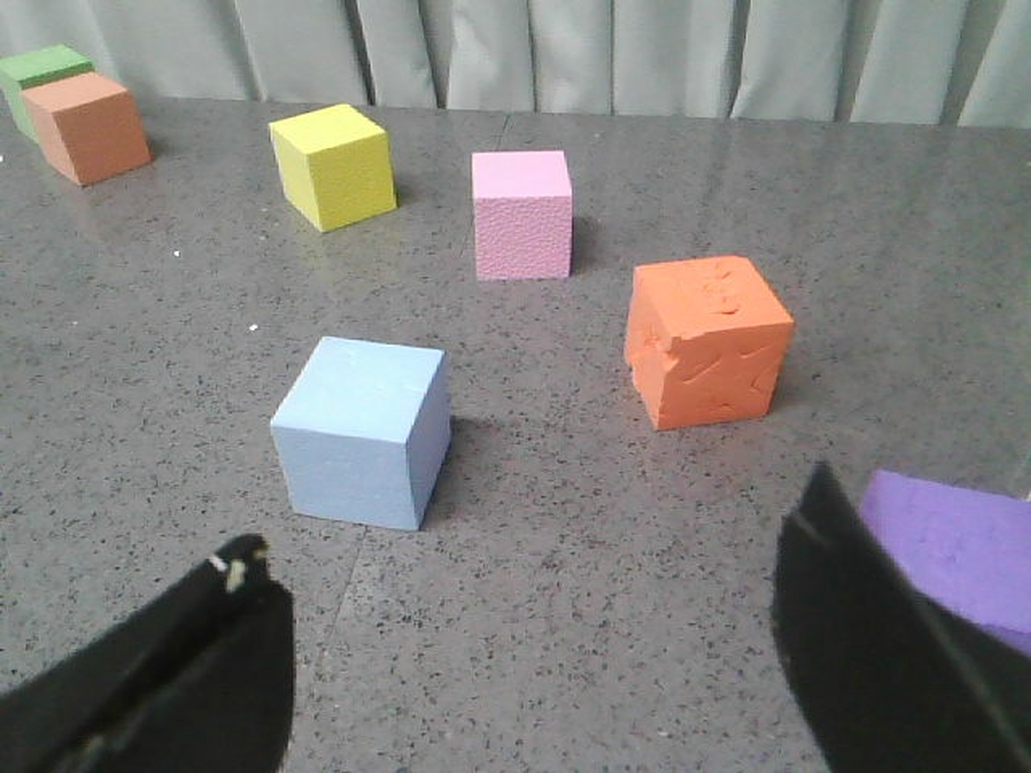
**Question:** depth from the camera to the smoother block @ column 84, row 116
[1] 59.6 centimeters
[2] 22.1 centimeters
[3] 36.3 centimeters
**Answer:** [1] 59.6 centimeters

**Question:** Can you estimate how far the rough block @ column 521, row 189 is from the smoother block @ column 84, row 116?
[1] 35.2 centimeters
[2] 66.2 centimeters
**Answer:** [1] 35.2 centimeters

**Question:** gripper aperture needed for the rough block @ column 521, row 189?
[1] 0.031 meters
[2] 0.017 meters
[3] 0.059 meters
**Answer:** [3] 0.059 meters

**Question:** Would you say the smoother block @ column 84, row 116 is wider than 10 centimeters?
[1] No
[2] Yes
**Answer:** [1] No

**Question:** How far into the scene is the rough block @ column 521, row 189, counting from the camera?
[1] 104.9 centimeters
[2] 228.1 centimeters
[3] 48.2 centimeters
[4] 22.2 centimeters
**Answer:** [3] 48.2 centimeters

